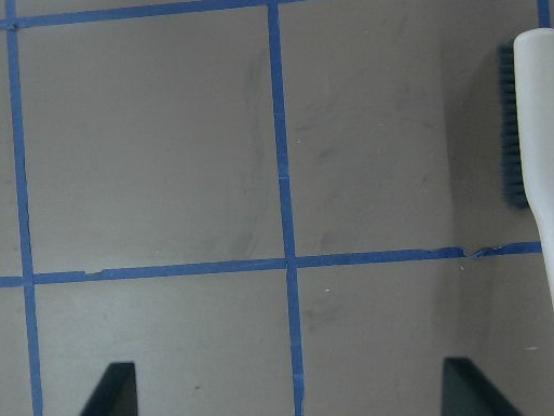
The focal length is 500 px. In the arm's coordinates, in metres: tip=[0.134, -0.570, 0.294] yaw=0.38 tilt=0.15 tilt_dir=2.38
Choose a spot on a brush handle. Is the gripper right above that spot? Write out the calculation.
Brush handle: at (543, 108)
Where the gripper would land: (285, 269)
Gap right in the picture ~ 0.204 m
Gap up in the picture ~ 0.130 m
Picture right, in the arm's axes = (cos(yaw), sin(yaw)) = (cos(0.38), sin(0.38)) = (0.929, 0.371)
Picture up, in the arm's axes = (-sin(yaw), cos(yaw)) = (-0.371, 0.929)
Move = gap right * picture right + gap up * picture up = 0.204 * (0.929, 0.371) + 0.130 * (-0.371, 0.929) = (0.141, 0.196) m
Goal = tip + move = (0.134, -0.570) + (0.141, 0.196) = (0.275, -0.374) m
Distance to move = sqrt(0.141**2 + 0.196**2) = 0.241 m
Lined up (within 0.02 m)? 0.241 >= 0.02, so no
